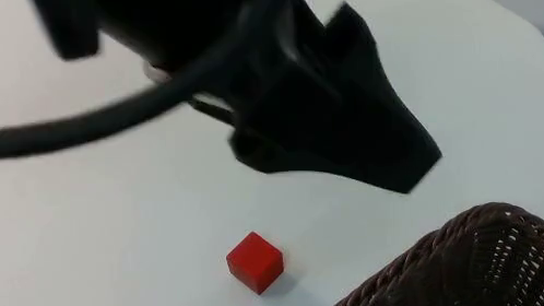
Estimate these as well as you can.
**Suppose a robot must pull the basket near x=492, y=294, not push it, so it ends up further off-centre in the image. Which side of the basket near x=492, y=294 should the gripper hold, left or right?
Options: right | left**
right

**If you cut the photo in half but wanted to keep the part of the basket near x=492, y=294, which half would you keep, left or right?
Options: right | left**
right

